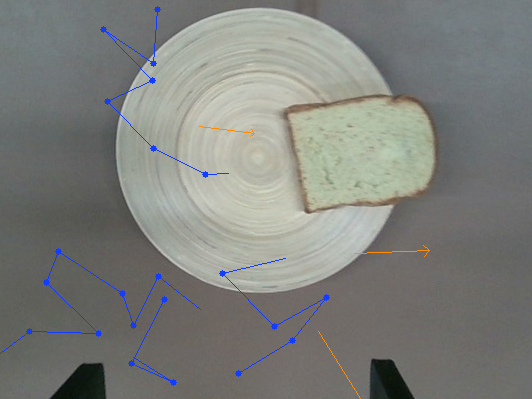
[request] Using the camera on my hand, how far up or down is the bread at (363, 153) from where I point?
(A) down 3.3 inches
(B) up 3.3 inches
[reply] B
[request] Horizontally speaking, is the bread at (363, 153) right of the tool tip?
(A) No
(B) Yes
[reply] B
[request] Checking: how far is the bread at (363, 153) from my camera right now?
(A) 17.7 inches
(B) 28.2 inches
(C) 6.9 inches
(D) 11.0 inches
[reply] A
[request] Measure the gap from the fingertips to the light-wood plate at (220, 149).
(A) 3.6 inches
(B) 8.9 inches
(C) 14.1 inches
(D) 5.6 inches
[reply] C
